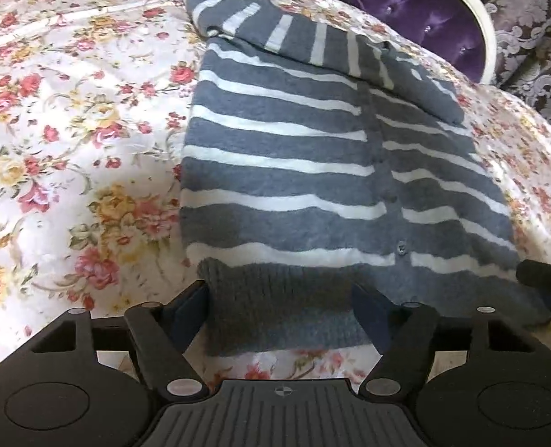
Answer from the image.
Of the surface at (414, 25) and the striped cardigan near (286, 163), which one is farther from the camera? The surface at (414, 25).
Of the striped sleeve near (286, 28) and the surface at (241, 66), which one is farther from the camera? The striped sleeve near (286, 28).
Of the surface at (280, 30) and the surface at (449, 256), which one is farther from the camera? The surface at (280, 30).
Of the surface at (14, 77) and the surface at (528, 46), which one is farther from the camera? The surface at (528, 46).
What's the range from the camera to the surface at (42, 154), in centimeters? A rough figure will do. 18 centimetres.
